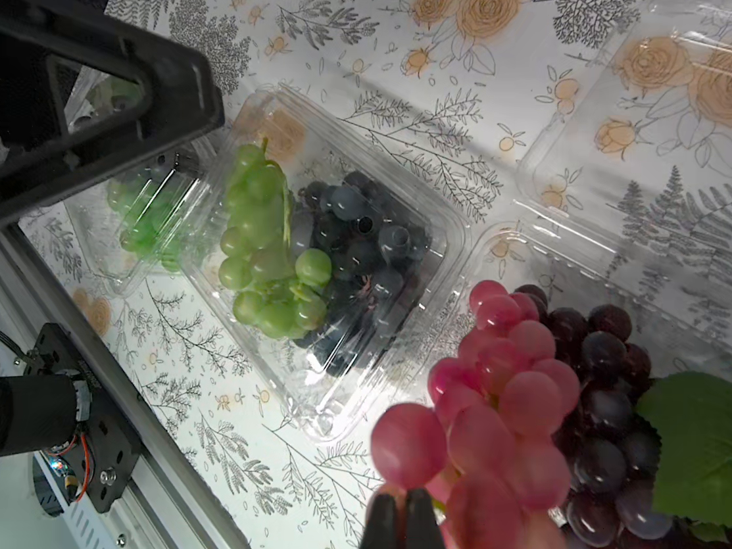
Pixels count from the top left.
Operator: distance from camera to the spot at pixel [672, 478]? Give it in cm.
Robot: 14.0 centimeters.
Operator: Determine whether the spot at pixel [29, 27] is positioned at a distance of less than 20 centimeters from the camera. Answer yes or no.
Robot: yes
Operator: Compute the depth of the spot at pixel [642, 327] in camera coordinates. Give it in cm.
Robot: Somewhere near 20.9 centimeters.
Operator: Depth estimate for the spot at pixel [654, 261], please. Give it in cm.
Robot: The spot at pixel [654, 261] sits about 21.0 centimeters away.
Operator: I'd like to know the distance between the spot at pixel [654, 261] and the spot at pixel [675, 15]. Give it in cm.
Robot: I'd say 12.1 centimeters.
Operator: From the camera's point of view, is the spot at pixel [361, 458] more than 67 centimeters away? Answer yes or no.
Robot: no
